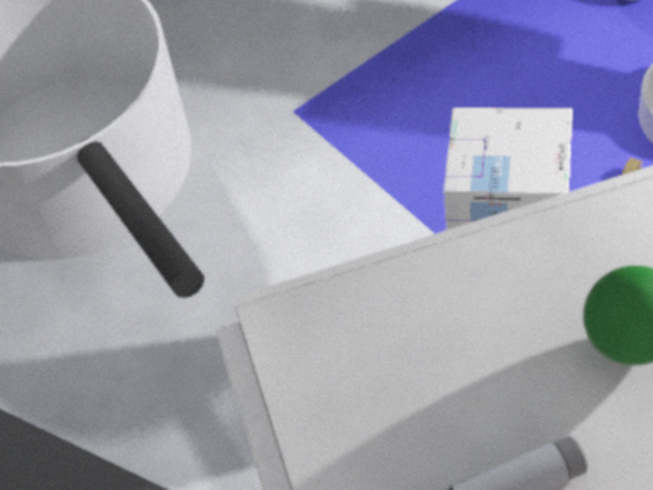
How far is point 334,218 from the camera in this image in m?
0.953

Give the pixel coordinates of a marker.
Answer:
[496,487]

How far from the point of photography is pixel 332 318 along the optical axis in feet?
1.783

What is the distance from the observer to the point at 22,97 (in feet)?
3.501

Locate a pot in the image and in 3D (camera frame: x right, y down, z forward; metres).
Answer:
(46, 98), at (-0.238, -0.124, 1.063)

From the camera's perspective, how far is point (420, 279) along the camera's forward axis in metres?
0.550

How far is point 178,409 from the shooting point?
0.867 metres

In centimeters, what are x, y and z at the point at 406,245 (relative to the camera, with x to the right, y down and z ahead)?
(3.6, 0.1, 56.2)

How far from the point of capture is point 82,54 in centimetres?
105.3

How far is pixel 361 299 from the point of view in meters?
0.548

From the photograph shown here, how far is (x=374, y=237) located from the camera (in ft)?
3.077
